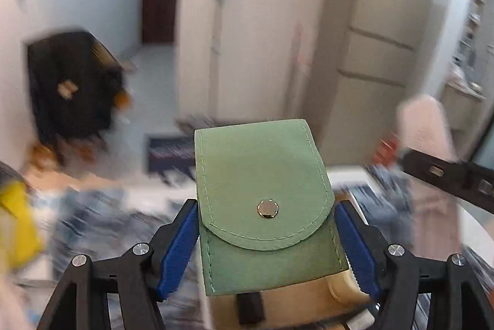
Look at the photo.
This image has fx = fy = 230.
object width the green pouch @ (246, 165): 6.9 cm
